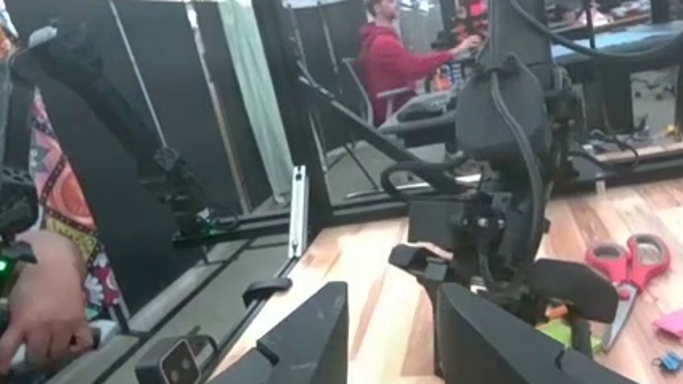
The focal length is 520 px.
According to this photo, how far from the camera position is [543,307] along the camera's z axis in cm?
36.5

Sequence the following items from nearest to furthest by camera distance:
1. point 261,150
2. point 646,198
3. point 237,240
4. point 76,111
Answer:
1. point 646,198
2. point 237,240
3. point 76,111
4. point 261,150

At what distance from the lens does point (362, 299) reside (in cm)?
56.0

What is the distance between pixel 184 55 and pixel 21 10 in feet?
3.87

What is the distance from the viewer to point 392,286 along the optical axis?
0.57 metres

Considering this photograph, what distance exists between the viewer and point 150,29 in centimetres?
326.6

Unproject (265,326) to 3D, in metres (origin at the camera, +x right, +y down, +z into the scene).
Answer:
(-0.081, 0.145, 0.555)

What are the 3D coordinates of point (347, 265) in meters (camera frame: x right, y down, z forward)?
(0.008, 0.095, 0.664)

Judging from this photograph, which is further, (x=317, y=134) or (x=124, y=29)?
(x=124, y=29)

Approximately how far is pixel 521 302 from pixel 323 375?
1.064 ft

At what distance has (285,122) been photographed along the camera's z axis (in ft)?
2.61

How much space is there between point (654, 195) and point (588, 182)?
0.08m

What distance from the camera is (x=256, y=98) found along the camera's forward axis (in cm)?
367.6

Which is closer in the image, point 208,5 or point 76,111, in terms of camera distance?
point 76,111

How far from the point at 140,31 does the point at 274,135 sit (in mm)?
1134

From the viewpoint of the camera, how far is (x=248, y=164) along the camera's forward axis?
374.6cm

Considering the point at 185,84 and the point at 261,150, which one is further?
the point at 261,150

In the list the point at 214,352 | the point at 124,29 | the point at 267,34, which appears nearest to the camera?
the point at 214,352

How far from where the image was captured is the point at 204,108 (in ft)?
11.88

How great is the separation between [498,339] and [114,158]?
3.05 metres

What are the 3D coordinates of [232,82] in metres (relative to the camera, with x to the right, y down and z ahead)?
(-0.770, -0.767, 3.712)

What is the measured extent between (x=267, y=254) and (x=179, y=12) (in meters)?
3.10

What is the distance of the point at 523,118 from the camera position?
34.5 centimetres
